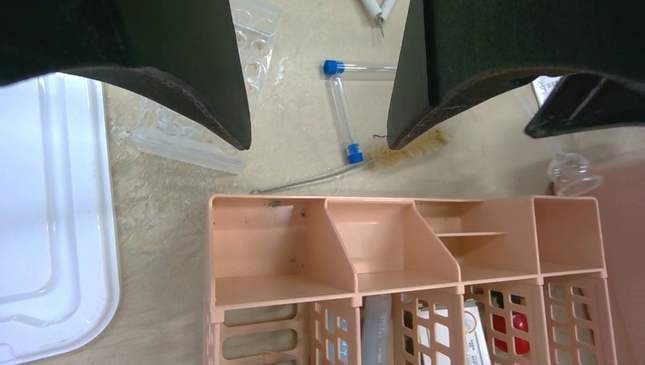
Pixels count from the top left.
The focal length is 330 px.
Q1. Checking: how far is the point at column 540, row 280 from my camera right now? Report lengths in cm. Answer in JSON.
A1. {"answer_cm": 25.0}

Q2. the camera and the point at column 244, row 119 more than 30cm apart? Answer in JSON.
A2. {"answer": false}

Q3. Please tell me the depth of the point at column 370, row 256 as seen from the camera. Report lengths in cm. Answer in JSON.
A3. {"answer_cm": 27.2}

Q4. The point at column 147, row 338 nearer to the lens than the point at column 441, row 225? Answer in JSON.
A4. {"answer": true}

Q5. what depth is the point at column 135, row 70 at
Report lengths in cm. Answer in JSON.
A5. {"answer_cm": 6.1}

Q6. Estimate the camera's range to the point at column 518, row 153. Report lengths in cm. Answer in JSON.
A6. {"answer_cm": 38.8}

